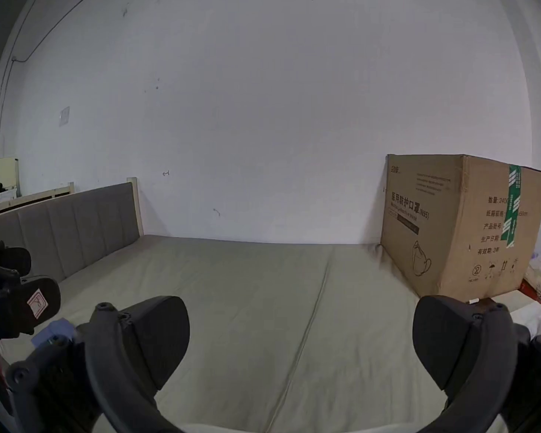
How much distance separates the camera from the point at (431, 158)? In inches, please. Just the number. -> 21.3
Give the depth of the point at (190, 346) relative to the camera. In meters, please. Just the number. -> 0.460
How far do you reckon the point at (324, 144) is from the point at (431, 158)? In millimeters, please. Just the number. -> 546
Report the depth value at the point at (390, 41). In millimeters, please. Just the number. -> 745
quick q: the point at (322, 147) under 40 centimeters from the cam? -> no
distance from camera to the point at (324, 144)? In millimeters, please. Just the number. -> 986
